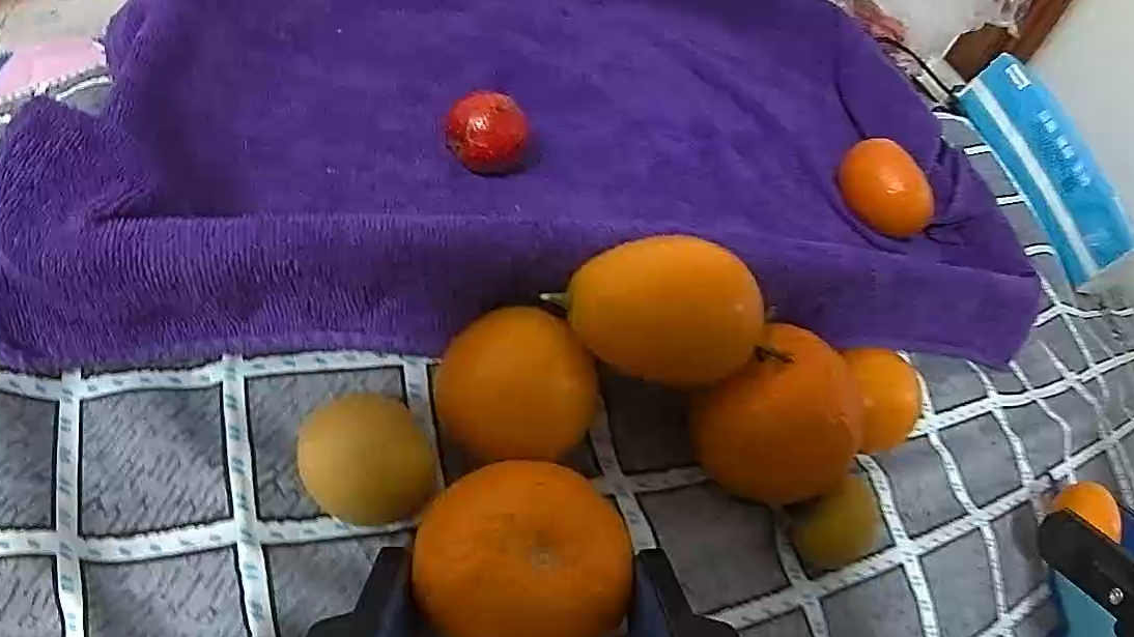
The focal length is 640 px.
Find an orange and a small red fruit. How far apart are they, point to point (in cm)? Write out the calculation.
Orange: at (522, 566), depth ≈ 10.1 cm
Small red fruit: at (488, 136), depth ≈ 16.6 cm
Gap across the image ≈ 10.1 cm
Depth gap = 16.6 - 10.1 = 6.5 cm
Straight-line distance = √(gap across the image² + depth gap²) = √(10.1² + 6.5²) = 12.0 cm
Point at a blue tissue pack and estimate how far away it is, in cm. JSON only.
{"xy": [1007, 103], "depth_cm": 28.8}
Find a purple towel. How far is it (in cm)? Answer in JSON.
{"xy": [263, 192], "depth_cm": 15.6}
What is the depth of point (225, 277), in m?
0.116
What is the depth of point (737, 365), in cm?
12.8
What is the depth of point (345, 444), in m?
0.118
